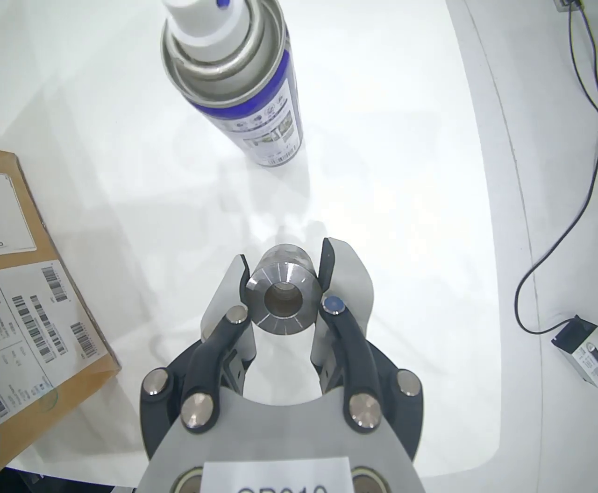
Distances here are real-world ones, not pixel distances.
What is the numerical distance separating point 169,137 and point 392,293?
0.212 metres

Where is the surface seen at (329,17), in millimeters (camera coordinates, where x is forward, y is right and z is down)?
(150, 23, -158)

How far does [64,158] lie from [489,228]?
0.351 meters

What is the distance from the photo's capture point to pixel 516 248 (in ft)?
2.247

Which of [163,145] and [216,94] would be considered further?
[163,145]

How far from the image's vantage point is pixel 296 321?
0.335 feet

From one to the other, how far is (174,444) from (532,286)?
102.3 cm

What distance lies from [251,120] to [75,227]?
21.0 cm

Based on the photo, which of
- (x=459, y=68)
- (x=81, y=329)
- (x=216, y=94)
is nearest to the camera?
(x=216, y=94)

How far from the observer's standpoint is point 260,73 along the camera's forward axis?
75mm

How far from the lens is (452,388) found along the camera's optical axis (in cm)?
18.0

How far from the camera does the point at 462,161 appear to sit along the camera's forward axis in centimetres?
15.5

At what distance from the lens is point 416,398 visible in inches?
2.51

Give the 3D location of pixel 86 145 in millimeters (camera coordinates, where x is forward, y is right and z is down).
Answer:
(181, -179, -81)

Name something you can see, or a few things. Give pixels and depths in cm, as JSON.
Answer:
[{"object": "short metal cylinder", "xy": [282, 299], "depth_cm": 10.2}, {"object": "blue-and-silver spray can", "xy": [238, 79], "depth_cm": 7.3}]

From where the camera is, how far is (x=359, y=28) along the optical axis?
0.149 metres

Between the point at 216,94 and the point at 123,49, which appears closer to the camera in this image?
the point at 216,94

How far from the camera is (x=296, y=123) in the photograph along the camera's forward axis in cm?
13.0
